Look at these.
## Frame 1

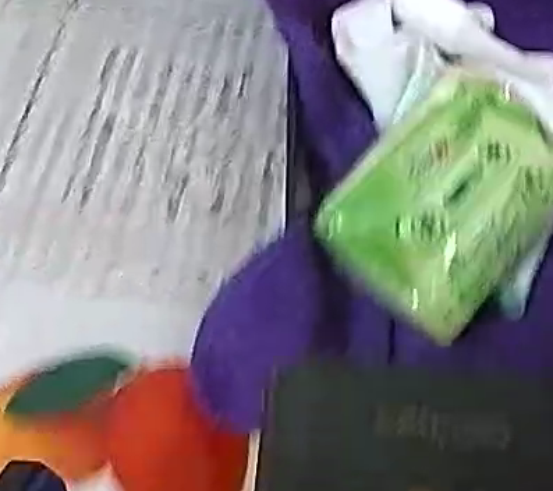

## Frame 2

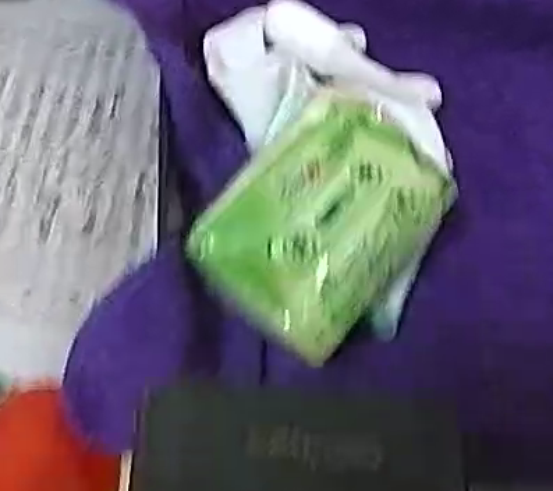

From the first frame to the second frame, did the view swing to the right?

Yes

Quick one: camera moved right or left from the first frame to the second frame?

Right

